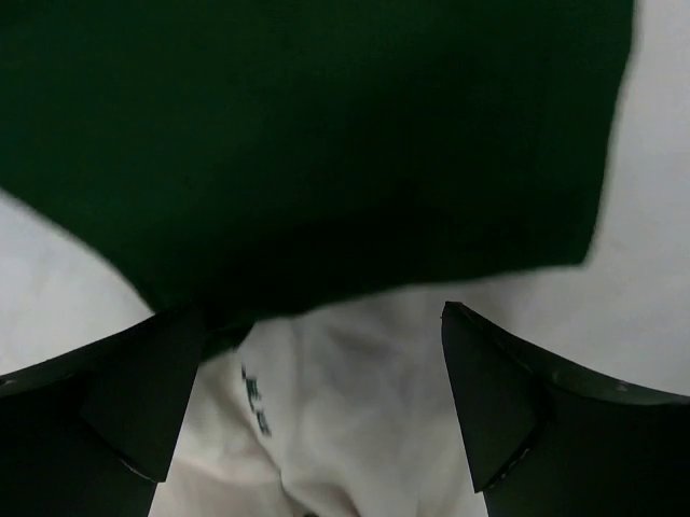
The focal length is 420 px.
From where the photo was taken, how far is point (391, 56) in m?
0.127

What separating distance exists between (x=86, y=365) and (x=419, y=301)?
12.0 cm

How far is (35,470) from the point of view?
0.069 meters

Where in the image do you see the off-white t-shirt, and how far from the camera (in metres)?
(356, 409), 0.199 metres

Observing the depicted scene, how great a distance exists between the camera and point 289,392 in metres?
0.197

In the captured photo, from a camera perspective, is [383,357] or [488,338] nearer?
[488,338]

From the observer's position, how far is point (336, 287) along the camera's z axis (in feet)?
0.546

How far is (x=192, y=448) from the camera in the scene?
0.217 metres

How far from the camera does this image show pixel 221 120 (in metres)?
0.138

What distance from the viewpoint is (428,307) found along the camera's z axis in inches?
6.78

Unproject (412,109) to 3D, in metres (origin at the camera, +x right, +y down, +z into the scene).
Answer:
(0.024, -0.049, 0.134)

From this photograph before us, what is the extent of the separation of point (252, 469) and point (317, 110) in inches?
7.22

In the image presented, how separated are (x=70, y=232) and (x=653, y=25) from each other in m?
0.213

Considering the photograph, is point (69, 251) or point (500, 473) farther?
point (69, 251)

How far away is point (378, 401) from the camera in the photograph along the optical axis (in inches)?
7.72

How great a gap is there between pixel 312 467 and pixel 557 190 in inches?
6.87

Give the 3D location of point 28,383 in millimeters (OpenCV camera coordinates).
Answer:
(-56, 22, 76)

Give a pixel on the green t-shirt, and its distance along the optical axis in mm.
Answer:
(313, 140), 140 mm
